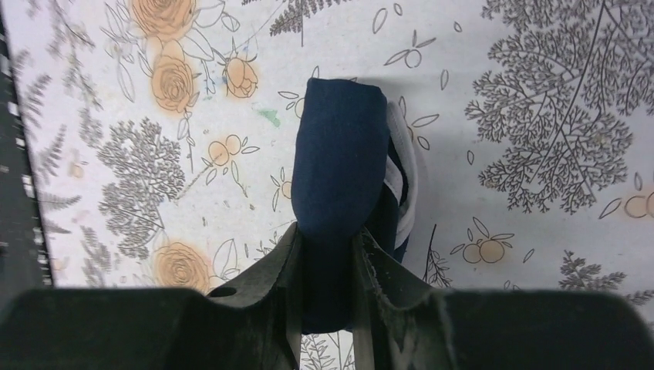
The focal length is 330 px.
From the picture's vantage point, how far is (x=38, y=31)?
0.617 ft

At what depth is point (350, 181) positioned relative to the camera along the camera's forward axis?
12.0cm

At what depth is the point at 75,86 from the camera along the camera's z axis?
0.188m

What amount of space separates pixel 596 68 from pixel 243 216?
161 millimetres

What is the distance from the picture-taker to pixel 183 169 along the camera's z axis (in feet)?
0.583

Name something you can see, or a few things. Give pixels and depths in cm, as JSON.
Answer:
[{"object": "underwear", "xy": [340, 154], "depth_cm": 11.8}]

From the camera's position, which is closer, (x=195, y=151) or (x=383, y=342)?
(x=383, y=342)

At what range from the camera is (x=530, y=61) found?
12.3 centimetres

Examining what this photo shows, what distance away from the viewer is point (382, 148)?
124 mm

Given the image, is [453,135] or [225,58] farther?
[225,58]

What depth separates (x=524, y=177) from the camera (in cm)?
13.1

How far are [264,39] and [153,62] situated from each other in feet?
0.210

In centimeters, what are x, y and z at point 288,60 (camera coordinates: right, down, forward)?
(-1.8, -5.8, 14.9)

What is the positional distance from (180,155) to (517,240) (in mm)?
166

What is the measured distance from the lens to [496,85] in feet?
0.418

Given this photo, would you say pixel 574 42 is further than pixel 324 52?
No

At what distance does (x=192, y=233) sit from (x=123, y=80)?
9.0cm

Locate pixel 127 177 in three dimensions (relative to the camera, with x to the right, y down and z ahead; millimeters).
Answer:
(-116, -6, 190)
